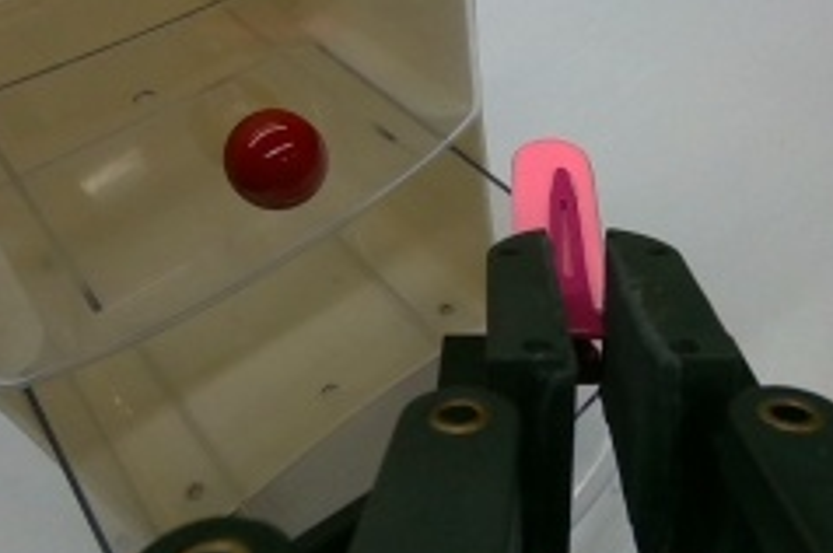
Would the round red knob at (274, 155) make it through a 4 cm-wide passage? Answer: yes
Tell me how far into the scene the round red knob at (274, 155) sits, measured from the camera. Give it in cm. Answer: 12.8 cm
